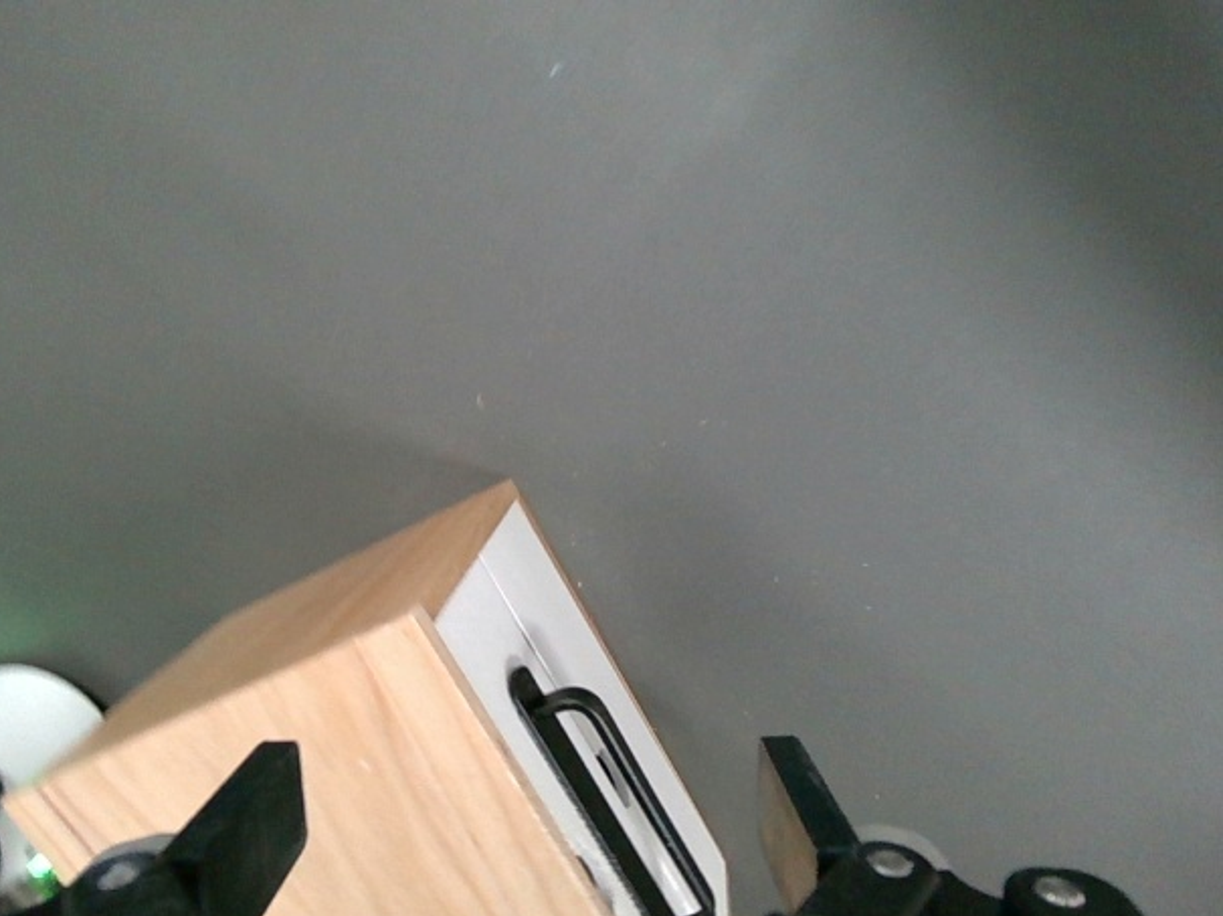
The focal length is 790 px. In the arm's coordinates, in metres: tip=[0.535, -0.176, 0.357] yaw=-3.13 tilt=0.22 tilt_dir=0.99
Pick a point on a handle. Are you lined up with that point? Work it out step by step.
Handle: at (538, 706)
Spot straight below the gripper: (637, 436)
Error right in the picture ≈ -0.040 m
Error up in the picture ≈ -0.107 m
Picture right, in the arm's axes = (cos(yaw), sin(yaw)) = (cos(-3.13), sin(-3.13)) = (-1.000, -0.012)
Picture up, in the arm's axes = (-sin(yaw), cos(yaw)) = (0.012, -1.000)
Move = error right · picture right + error up · picture up = -0.040 · (-1.000, -0.012) + (-0.107) · (0.012, -1.000) = (0.039, 0.107) m
Goal = tip + move = (0.535, -0.176) + (0.039, 0.107) = (0.574, -0.069) m
Length of the move = √(0.039² + 0.107²) = 0.114 m
Lined up (within 0.02 m)? 0.114 ≥ 0.02, so no
